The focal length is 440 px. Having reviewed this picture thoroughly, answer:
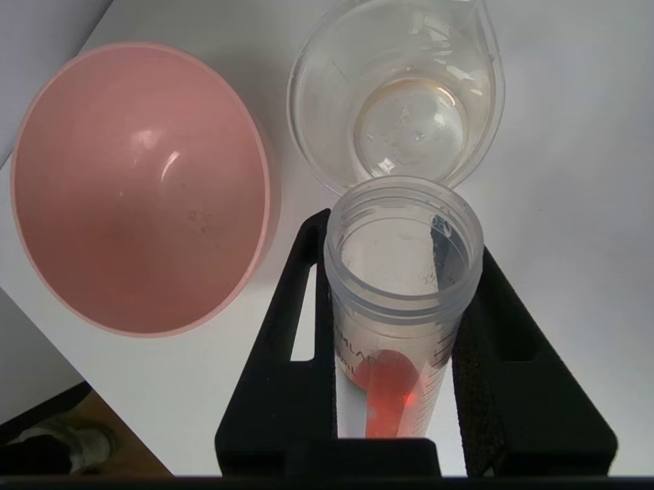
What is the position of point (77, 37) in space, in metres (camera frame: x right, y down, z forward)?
(-0.167, -0.140, 0.300)

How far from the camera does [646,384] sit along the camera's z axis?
24.5 centimetres

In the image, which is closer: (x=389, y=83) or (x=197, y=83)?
(x=197, y=83)

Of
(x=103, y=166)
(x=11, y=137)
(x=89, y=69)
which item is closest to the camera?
(x=89, y=69)

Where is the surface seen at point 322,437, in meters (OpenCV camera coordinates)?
(-0.001, 0.029, 0.065)

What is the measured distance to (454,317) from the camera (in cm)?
9.0

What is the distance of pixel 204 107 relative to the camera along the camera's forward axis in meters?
0.26

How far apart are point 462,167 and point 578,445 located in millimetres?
215

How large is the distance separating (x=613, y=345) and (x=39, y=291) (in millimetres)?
398

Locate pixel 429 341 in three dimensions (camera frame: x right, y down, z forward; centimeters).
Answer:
(2.2, 2.1, 9.4)

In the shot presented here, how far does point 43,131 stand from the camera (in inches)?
9.66

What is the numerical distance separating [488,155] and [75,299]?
0.810 ft

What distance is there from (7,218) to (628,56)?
0.43 metres

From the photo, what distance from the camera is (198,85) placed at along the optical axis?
236mm

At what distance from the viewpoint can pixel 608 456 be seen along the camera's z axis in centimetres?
6.1

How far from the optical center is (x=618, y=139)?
0.770 ft

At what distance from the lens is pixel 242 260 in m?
0.28

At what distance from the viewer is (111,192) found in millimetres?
285

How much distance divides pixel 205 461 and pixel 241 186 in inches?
8.16

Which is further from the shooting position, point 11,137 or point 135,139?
point 11,137

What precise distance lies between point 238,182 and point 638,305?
0.824 feet

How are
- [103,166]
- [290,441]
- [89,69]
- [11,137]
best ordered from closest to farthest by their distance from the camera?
[290,441], [89,69], [103,166], [11,137]

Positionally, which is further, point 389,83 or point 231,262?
point 231,262
